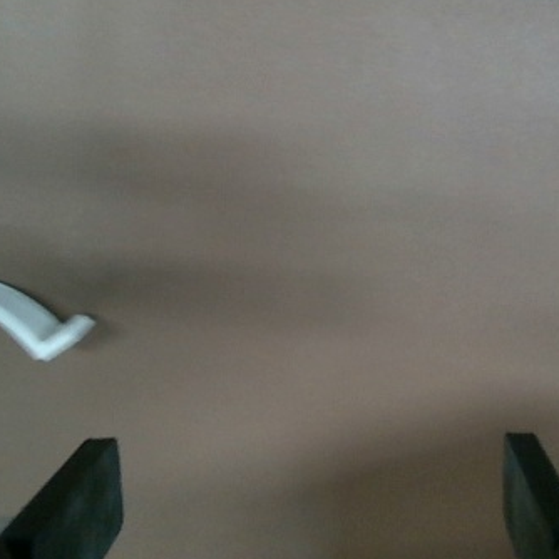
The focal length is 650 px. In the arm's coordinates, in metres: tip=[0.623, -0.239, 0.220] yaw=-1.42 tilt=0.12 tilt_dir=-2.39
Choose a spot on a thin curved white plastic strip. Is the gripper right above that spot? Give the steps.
Thin curved white plastic strip: at (44, 337)
Spot straight below the gripper: (313, 238)
Offset right in the image ≈ -0.155 m
Offset up in the image ≈ -0.048 m
Image right, in the arm's axes = (cos(yaw), sin(yaw)) = (cos(-1.42), sin(-1.42)) = (0.150, -0.989)
Image up, in the arm's axes = (-sin(yaw), cos(yaw)) = (0.989, 0.150)
Move = offset right · image right + offset up · image up = -0.155 · (0.150, -0.989) + (-0.048) · (0.989, 0.150) = (-0.071, 0.146) m
Target = tip + move = (0.623, -0.239) + (-0.071, 0.146) = (0.552, -0.093) m
Length of the move = √((-0.071)² + 0.146²) = 0.162 m
Lined up (within 0.02 m)? 0.162 ≥ 0.02, so no
